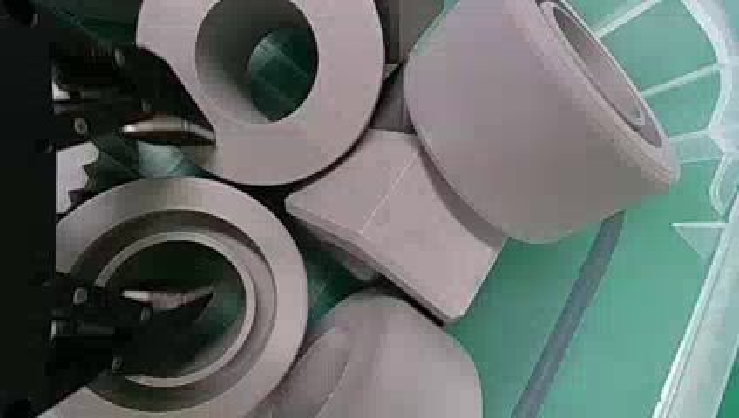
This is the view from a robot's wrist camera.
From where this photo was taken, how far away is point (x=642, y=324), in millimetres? 118 mm, roughly.
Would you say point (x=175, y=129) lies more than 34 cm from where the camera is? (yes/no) no
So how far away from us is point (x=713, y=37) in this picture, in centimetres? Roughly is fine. Close to 15 cm.
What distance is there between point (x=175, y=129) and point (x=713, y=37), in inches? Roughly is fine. I'd say 9 in.
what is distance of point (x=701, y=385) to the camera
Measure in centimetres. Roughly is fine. Somewhere near 11 cm.
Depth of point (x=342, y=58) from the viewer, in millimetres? 167 mm, roughly.
